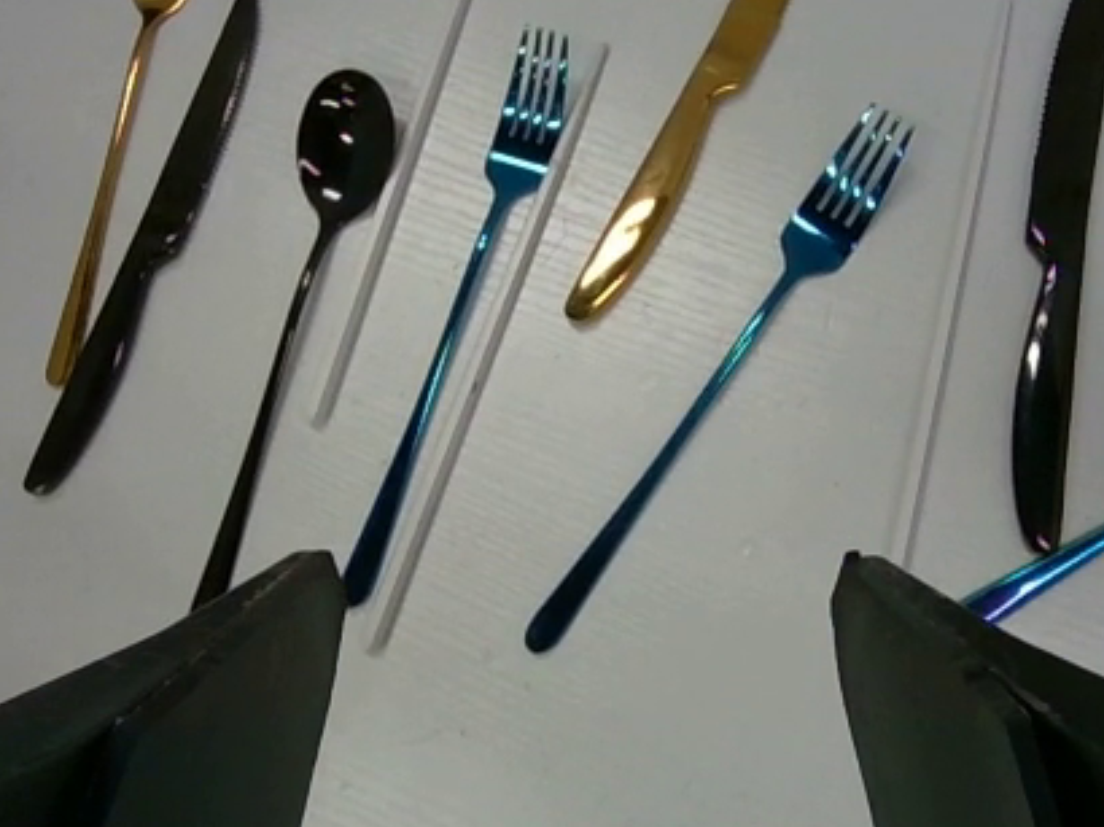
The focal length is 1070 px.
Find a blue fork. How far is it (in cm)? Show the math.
Location: (844, 203)
Edges: (532, 650), (901, 120)
Apparent size = √((901 − 532)² + (650 − 120)²) = 646 px
Real size ≈ 21.3 cm
Depth = focal length × real size ÷ apparent size = 1070 × 21.3 ÷ 646 = 35.3 cm
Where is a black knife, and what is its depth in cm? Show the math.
Location: (179, 192)
Edges: (45, 495), (257, 15)
Apparent size = √((257 − 45)² + (495 − 15)²) = 525 px
Real size ≈ 20.1 cm
Depth = focal length × real size ÷ apparent size = 1070 × 20.1 ÷ 525 = 41.0 cm
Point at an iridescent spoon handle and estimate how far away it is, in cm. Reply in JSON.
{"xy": [1064, 556], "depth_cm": 33.0}
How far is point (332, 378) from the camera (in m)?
0.379
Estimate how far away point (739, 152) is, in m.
0.372
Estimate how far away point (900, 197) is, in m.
0.359
